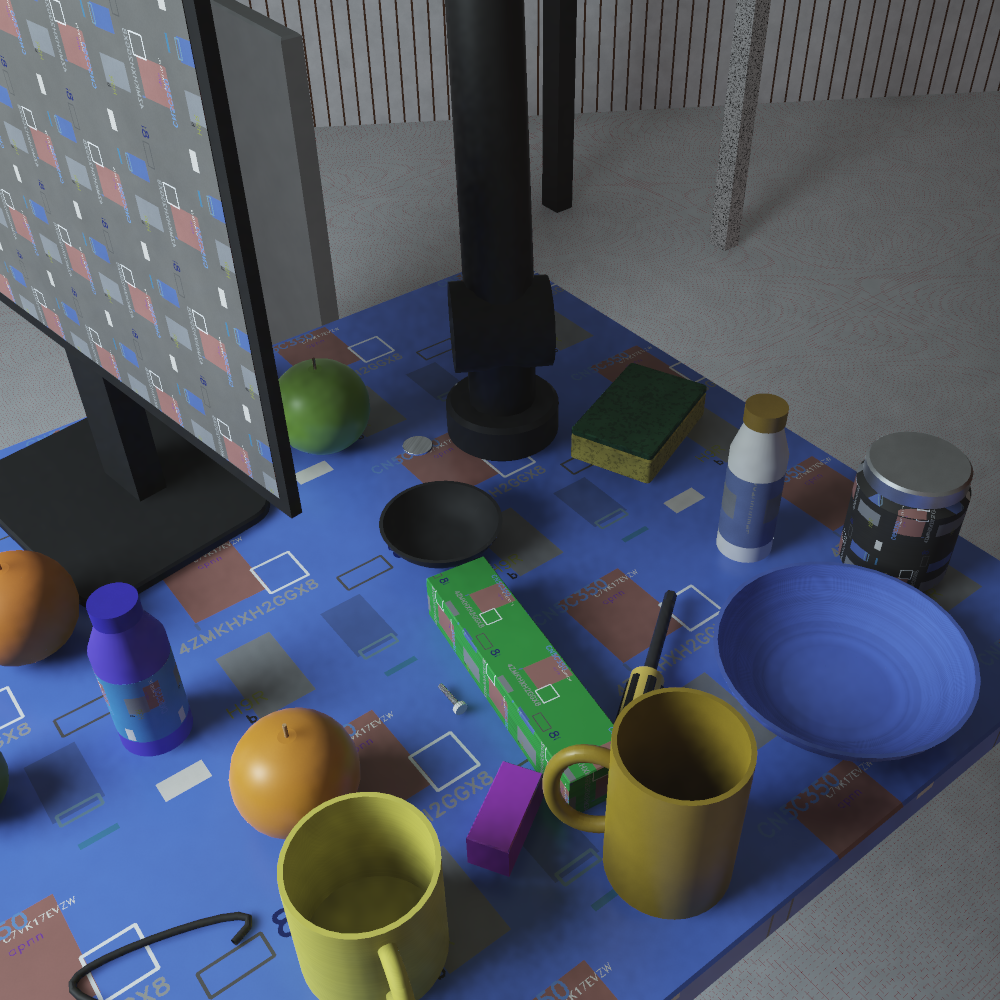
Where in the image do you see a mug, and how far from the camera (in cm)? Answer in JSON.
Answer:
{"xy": [653, 829], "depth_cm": 57.8}

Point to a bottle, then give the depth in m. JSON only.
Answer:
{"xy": [137, 672], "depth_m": 0.671}

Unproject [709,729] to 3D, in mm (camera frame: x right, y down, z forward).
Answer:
(117, 128, 623)

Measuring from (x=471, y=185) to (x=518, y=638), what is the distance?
0.344 m

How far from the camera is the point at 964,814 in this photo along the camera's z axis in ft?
5.478

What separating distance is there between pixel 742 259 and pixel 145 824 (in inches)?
101.28

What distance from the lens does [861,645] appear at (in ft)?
2.544

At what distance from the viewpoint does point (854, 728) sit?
0.722 m

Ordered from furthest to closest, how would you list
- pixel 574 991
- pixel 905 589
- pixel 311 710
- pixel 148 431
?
pixel 148 431 → pixel 905 589 → pixel 311 710 → pixel 574 991

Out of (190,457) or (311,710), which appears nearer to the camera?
(311,710)

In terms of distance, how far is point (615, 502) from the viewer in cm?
90.2

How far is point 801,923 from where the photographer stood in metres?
1.544

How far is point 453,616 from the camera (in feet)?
2.487

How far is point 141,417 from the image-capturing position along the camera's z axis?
0.862m

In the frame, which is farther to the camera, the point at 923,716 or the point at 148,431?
the point at 148,431

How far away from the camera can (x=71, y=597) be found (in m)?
0.768

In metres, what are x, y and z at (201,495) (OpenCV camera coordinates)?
(-0.242, -0.004, 0.903)

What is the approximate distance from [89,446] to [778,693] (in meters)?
0.604

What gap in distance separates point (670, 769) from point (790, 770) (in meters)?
0.095
